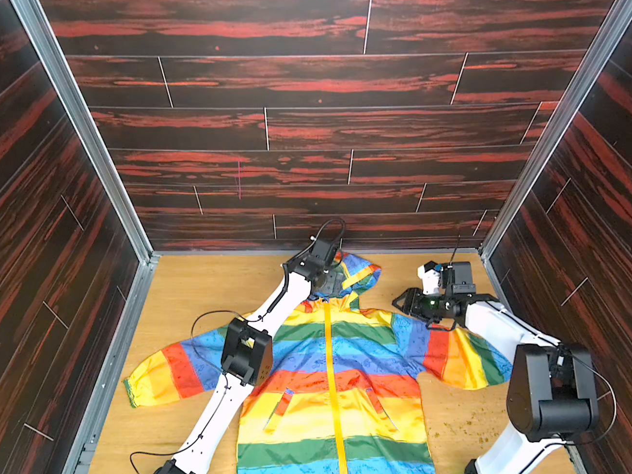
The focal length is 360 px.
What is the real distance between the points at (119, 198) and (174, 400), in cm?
60.8
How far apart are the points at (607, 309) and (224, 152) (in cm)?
97.2
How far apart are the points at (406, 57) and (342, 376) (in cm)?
76.5
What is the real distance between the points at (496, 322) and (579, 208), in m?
0.47
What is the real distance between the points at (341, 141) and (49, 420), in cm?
95.8
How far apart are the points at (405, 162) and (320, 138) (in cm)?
25.0
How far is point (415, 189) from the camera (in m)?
1.05
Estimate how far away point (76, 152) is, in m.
0.89
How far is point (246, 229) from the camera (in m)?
1.18
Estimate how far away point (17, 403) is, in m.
0.70
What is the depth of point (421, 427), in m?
0.85
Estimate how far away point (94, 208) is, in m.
0.98
